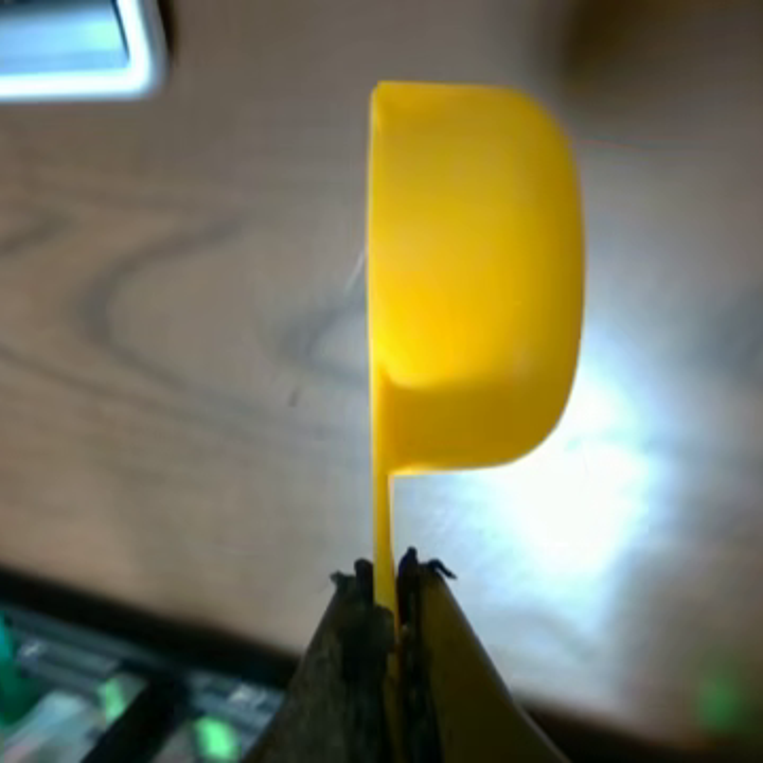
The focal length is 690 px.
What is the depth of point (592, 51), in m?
0.18
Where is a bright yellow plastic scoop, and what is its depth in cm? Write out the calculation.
Location: (473, 189)
Edge pixels: (369, 347), (577, 347)
Size in the image = 577 - 369 = 208 px
Real size ~ 3.0 cm
Distance = focal length * real size / size in the image = 690 * 3.0 / 208 = 10.0 cm
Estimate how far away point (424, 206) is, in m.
0.09
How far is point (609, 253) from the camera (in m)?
0.20
